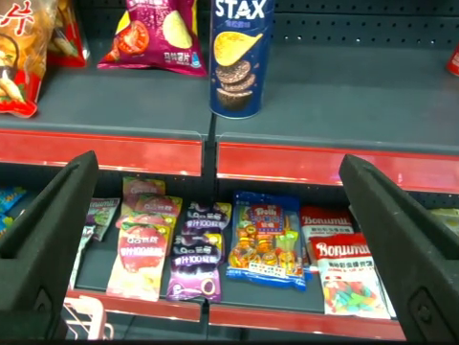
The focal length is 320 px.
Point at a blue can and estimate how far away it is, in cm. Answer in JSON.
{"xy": [241, 17], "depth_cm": 30.8}
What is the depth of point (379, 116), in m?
0.386
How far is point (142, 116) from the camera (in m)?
0.383
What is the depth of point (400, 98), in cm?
42.2
